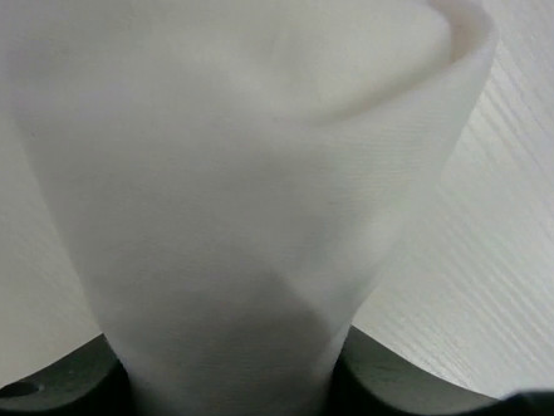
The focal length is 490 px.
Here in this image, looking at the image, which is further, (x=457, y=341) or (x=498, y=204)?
(x=457, y=341)

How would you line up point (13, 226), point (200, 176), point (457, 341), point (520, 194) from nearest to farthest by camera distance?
point (200, 176) < point (13, 226) < point (520, 194) < point (457, 341)

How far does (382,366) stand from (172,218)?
0.045 m

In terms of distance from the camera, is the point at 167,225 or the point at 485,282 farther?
the point at 485,282

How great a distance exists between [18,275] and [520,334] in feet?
0.762

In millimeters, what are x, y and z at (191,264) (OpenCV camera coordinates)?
(-14, 9, 80)

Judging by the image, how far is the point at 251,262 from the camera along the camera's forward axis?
8.0cm

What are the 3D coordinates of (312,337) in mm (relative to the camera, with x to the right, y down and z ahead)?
(6, 24, 89)

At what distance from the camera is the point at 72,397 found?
0.215ft

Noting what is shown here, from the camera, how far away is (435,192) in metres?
0.208

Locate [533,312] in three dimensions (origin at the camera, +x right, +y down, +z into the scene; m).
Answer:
(0.119, 0.049, 0.237)

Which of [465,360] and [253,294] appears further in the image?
[465,360]

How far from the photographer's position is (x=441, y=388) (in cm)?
7.5

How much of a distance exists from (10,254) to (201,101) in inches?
6.16

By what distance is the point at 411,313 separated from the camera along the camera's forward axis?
22.9cm

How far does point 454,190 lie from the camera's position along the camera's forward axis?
0.208 metres

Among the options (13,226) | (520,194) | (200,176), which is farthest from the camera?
(520,194)

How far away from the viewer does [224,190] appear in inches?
3.11

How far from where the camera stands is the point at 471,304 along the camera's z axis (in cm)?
23.1

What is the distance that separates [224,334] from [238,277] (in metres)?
0.011

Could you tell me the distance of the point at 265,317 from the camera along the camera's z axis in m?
0.083

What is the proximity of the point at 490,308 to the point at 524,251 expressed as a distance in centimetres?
3.0
